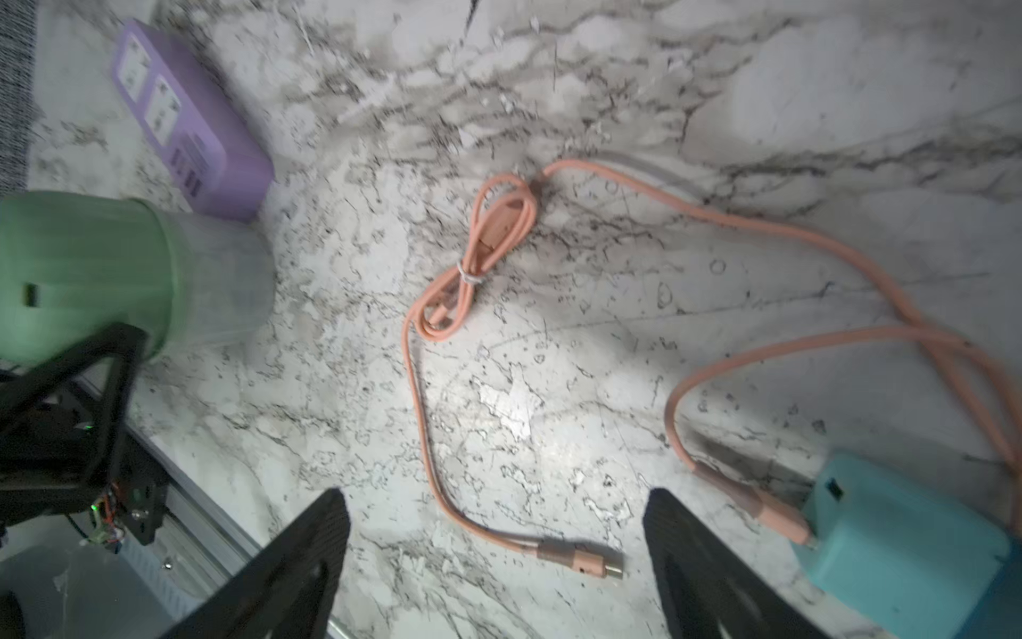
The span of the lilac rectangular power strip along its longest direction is 16.7 cm.
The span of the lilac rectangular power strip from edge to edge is 6.0 cm.
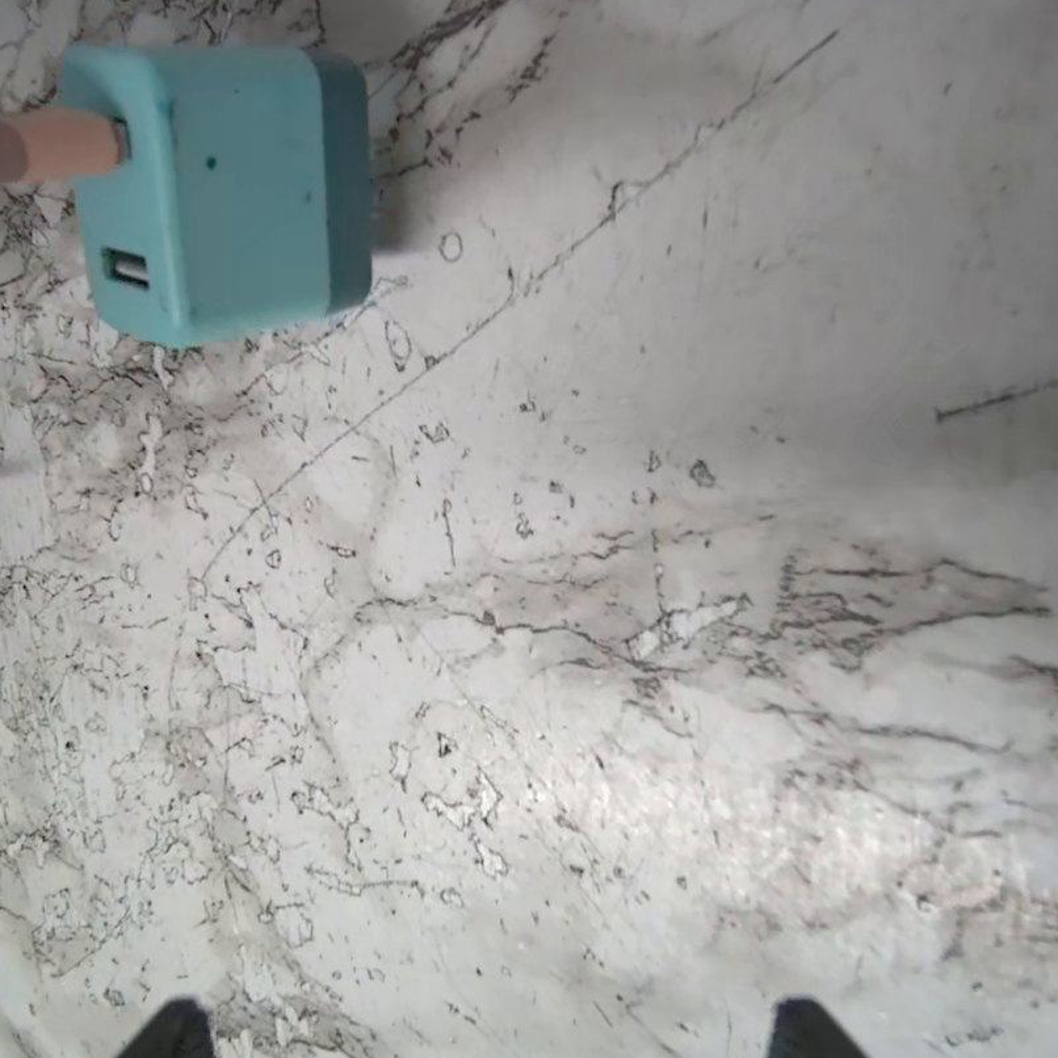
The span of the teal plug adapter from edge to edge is 4.9 cm.
